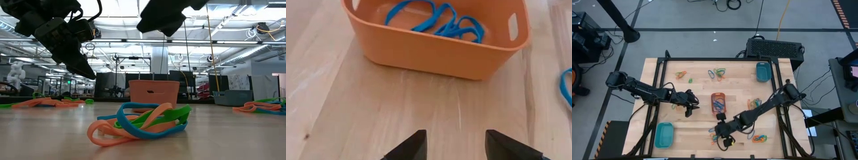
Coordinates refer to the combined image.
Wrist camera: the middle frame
Where does the orange basket near (435,41) lie vertically with respect to the gripper's line of approach, according to the wrist camera? -> up: 4.6 cm
Which direction and how far sideways to align the fingertips with the orange basket near (435,41)? -> left: 1.1 cm
What's the forward offset of the orange basket near (435,41) from the fingertips along the tool axis? -> 7.0 cm
